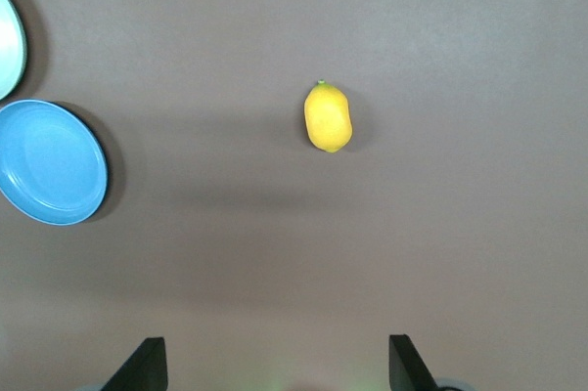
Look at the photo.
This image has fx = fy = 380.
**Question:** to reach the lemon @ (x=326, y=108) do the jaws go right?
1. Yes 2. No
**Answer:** 1

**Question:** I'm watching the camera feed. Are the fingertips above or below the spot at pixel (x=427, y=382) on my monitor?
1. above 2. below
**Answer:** 1

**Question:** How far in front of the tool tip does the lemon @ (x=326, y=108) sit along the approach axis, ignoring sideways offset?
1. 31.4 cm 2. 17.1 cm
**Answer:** 1

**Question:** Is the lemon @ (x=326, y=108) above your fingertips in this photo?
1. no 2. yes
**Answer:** 2

